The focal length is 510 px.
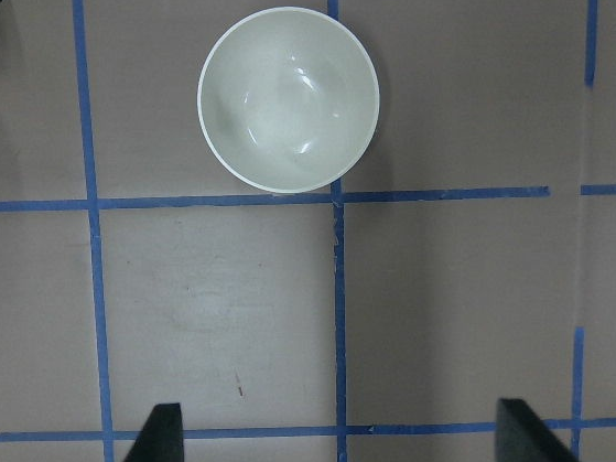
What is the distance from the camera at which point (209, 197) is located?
0.501m

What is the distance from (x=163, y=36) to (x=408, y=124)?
0.249m

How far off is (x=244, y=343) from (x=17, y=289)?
0.766 feet

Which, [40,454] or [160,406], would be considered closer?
[160,406]

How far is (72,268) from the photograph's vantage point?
19.84 inches

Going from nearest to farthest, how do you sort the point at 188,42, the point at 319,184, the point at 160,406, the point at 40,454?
1. the point at 160,406
2. the point at 319,184
3. the point at 188,42
4. the point at 40,454

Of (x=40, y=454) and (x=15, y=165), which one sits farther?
(x=40, y=454)

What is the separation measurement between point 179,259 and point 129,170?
10.0 cm

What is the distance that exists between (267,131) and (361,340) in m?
0.228

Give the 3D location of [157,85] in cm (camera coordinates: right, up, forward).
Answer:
(-14.5, 14.0, 48.9)

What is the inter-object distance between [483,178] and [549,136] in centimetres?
7.4

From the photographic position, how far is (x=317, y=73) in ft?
1.581

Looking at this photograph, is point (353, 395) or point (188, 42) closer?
point (188, 42)

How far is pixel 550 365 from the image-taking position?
0.525m

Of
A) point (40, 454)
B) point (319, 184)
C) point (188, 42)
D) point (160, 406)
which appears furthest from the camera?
point (40, 454)

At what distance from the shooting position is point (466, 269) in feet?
1.681

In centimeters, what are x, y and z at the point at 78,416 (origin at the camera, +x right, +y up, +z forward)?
(-23.6, -19.1, 52.1)

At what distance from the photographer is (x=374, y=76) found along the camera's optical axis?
43.1 centimetres

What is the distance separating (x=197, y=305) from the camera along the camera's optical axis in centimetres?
51.1

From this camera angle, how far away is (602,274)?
51.5 centimetres

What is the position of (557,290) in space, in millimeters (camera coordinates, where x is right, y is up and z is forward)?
(248, -59, 516)

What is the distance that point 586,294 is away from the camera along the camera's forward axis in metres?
0.517

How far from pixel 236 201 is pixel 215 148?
0.075m
